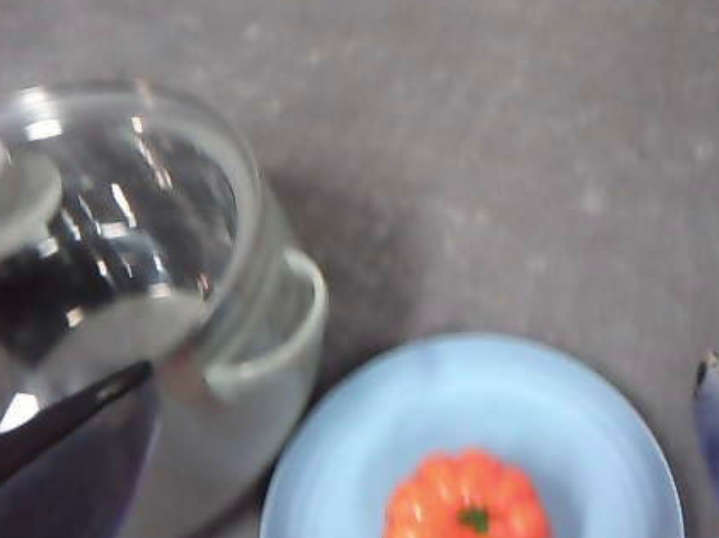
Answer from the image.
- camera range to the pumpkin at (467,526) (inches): 13.2
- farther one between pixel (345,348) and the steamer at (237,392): pixel (345,348)
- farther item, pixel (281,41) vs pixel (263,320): pixel (281,41)
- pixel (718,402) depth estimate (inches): 4.6
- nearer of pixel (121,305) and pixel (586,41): pixel (121,305)
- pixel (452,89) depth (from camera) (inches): 23.4
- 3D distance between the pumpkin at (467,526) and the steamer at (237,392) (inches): 4.5
